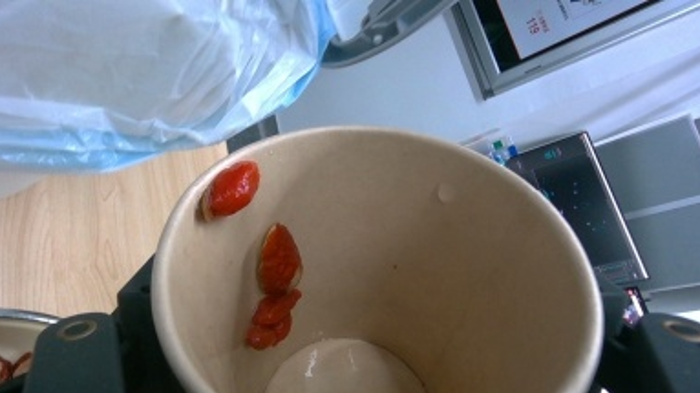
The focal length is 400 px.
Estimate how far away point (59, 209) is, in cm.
32.4
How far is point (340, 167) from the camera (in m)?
0.102
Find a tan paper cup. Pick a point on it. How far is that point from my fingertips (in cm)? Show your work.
Where the fingertips would meet: pixel (348, 242), depth ~ 11.2 cm
Tan paper cup: pixel (439, 346), depth ~ 12.0 cm
Ahead = object depth - fingertip depth = 12.0 - 11.2 = 0.8 cm
Right of the fingertips ~ 2.8 cm
Down from the fingertips ~ 3.2 cm
Straight-line distance = sqrt(ahead**2 + right**2 + down**2) = sqrt(0.8**2 + 2.8**2 + 3.2**2) = 4.3 cm
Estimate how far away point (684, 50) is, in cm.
108.9
